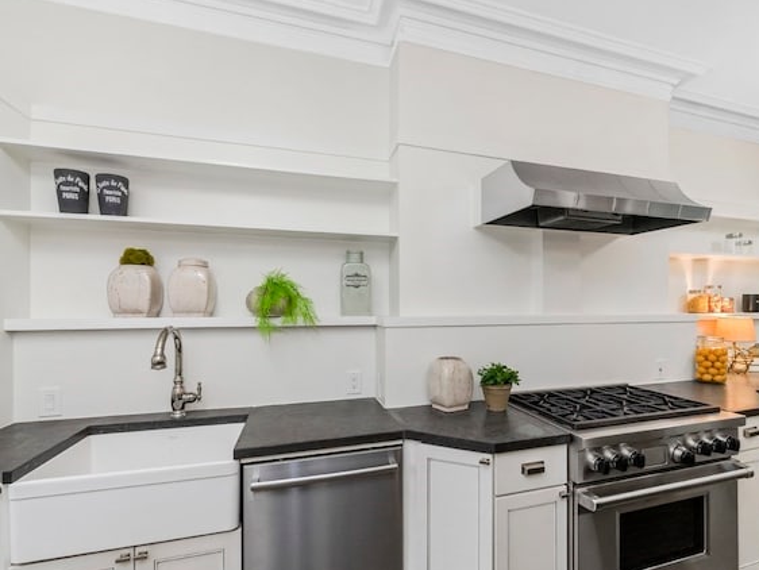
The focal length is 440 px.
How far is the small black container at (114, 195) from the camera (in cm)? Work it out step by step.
Edges: (111, 173), (111, 216)
Actual size ≈ 18.8 cm
Size in the image = 216 − 173 = 43 px
Depth = focal length × actual size / size in the image = 440 × 18.8 / 43 = 192.4 cm
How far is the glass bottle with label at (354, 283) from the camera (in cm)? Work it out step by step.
Edges: (356, 250), (356, 316)
Actual size ≈ 34.8 cm
Size in the image = 316 − 250 = 66 px
Depth = focal length × actual size / size in the image = 440 × 34.8 / 66 = 232.0 cm
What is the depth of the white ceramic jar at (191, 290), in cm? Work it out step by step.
Edges: (191, 258), (191, 316)
Actual size ≈ 27.4 cm
Size in the image = 316 − 258 = 58 px
Depth = focal length × actual size / size in the image = 440 × 27.4 / 58 = 207.9 cm
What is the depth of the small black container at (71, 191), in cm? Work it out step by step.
Edges: (71, 169), (71, 214)
Actual size ≈ 19.3 cm
Size in the image = 214 − 169 = 45 px
Depth = focal length × actual size / size in the image = 440 × 19.3 / 45 = 188.7 cm
